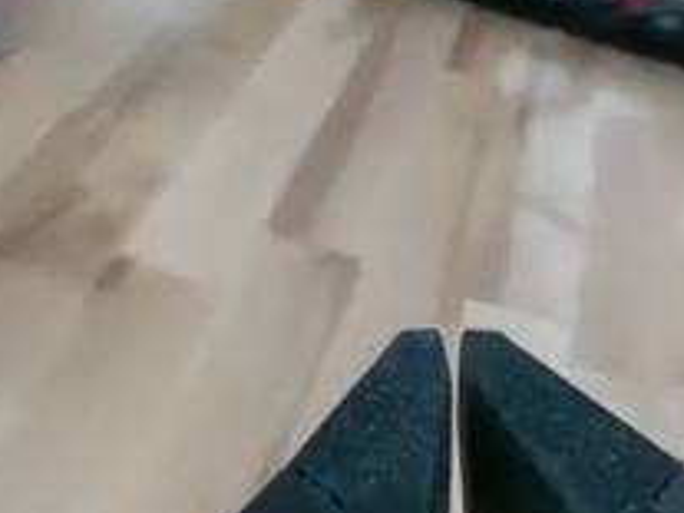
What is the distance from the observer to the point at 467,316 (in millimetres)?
419

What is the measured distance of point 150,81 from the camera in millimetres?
505

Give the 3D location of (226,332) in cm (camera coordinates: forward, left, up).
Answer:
(38.6, 4.1, -2.7)

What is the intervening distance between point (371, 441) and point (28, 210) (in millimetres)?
359

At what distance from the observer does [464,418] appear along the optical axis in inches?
3.57

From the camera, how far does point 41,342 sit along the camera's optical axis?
1.195ft

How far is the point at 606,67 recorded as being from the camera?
62.1 cm

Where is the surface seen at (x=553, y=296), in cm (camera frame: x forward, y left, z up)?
(44.3, -8.7, -1.6)

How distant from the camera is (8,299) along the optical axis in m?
0.38

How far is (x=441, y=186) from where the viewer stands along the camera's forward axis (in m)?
0.49

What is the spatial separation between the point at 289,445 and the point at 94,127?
18.7 centimetres

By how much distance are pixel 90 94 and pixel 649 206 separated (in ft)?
0.88

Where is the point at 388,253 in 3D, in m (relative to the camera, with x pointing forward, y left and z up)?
(0.442, -0.019, 0.002)

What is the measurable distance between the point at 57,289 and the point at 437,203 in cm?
17.5

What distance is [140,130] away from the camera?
0.47 m

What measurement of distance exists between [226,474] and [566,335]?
6.11 inches

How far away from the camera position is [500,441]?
8.4cm

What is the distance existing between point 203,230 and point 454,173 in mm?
131
